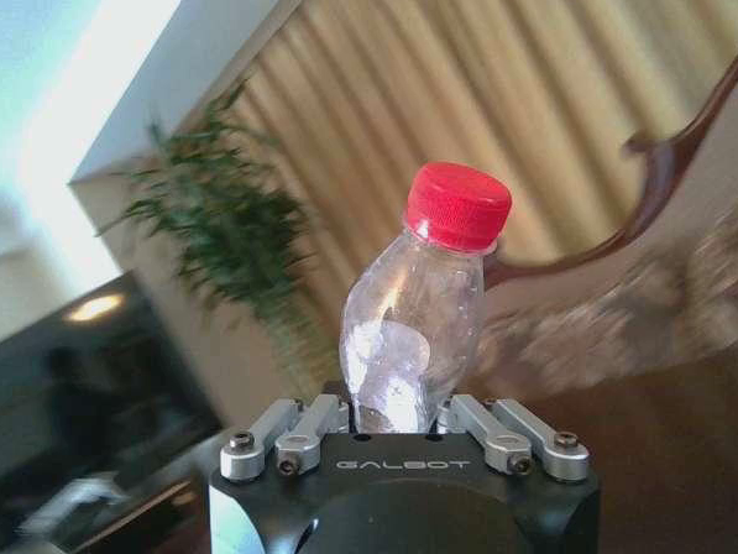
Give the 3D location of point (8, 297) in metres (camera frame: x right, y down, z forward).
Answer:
(-1.875, 0.106, 2.466)

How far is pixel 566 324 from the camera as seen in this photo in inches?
57.70

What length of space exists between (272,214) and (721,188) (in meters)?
1.607

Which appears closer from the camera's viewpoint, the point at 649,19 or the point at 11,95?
the point at 649,19

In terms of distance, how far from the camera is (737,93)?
1304 mm

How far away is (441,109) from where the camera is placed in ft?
7.395

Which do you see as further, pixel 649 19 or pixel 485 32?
pixel 485 32

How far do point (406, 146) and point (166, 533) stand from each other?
7.012 ft

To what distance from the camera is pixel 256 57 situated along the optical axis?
2653 mm

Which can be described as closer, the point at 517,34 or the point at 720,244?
the point at 720,244

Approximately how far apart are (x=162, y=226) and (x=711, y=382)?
6.977ft

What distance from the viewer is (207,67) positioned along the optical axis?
239.1 centimetres

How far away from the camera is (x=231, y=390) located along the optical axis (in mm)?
2840

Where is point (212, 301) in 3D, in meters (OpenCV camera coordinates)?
(-0.731, 0.113, 2.241)

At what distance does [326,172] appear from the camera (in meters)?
2.662

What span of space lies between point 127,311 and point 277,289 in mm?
788

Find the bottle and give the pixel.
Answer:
(414, 333)

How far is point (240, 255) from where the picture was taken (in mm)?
2141
